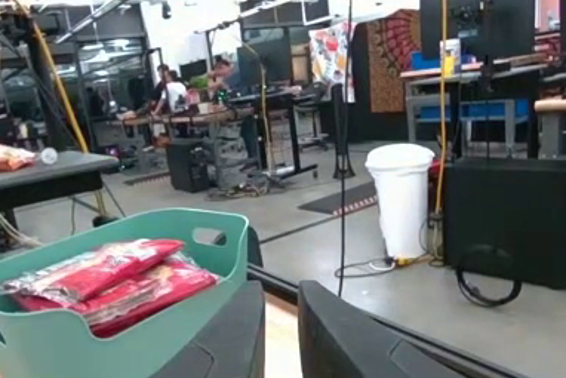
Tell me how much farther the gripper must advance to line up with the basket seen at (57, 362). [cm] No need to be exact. approx. 22 cm
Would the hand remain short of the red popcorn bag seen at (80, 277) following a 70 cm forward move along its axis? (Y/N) N
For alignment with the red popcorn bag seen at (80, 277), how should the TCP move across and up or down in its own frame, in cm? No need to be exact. 16 cm to the left; 15 cm down
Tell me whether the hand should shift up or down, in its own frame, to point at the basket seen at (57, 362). down
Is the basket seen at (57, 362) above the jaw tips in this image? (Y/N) N
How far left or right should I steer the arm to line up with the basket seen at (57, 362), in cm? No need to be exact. 16 cm to the left
